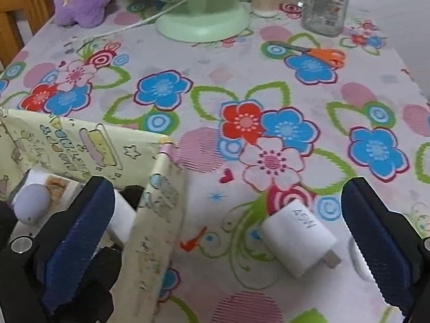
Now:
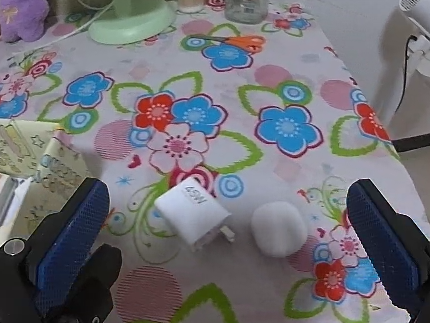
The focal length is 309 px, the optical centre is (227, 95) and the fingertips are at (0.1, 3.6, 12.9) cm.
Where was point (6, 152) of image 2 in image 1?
[81, 158]
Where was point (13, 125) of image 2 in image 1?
[100, 131]
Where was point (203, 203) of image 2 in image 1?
[313, 228]
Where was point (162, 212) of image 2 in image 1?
[267, 234]
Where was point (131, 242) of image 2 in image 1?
[227, 266]
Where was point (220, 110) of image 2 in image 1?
[312, 126]
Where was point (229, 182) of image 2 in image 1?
[328, 204]
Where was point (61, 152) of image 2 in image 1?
[169, 170]
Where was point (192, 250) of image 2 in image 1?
[297, 276]
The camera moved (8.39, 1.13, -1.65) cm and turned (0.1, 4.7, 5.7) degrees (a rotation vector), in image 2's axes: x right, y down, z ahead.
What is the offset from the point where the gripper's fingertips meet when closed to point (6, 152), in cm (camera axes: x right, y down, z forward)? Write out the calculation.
Same point in image 1: (81, 158)
Lens distortion: too large to triangulate
Estimated depth ~ 25.3 cm
Right of the camera ~ -22.7 cm
Down from the camera ~ 5.8 cm
Offset = (right, down, depth) - fingertips = (-22.7, 5.8, 25.3) - (0.1, 3.6, 12.9) = (-22.8, 2.2, 12.4) cm
Would the fingertips close on that exact spot? no
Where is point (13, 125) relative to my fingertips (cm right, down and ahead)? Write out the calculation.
Same point in image 1: (100, 131)
Lens distortion: too large to triangulate
Estimated depth ~ 23.4 cm
Right of the camera ~ -19.7 cm
Down from the camera ~ 2.8 cm
Offset = (right, down, depth) - fingertips = (-19.7, 2.8, 23.4) - (0.1, 3.6, 12.9) = (-19.8, -0.8, 10.5) cm
Would the fingertips close on that exact spot? no
